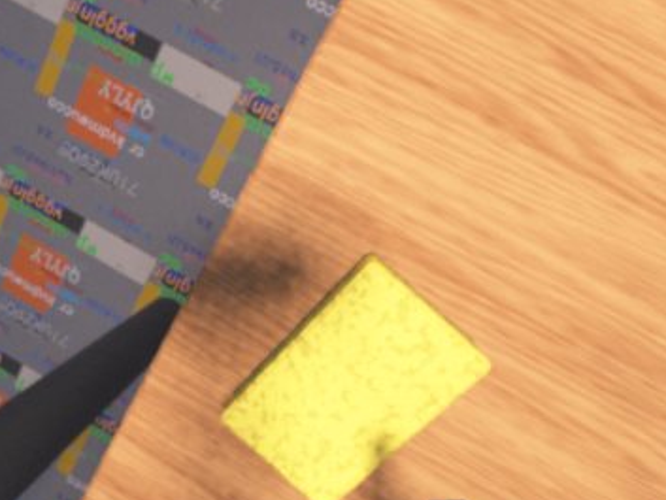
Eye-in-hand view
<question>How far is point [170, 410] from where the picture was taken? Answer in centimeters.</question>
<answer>22.7 centimeters.</answer>
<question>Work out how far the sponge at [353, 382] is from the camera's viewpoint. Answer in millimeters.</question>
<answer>196 millimeters.</answer>
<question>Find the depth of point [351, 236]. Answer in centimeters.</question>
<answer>21.5 centimeters.</answer>
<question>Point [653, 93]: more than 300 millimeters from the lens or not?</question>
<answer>Nope.</answer>
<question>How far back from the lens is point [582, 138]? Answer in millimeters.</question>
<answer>208 millimeters.</answer>
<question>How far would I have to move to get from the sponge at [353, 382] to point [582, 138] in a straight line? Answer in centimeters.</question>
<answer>11.7 centimeters.</answer>
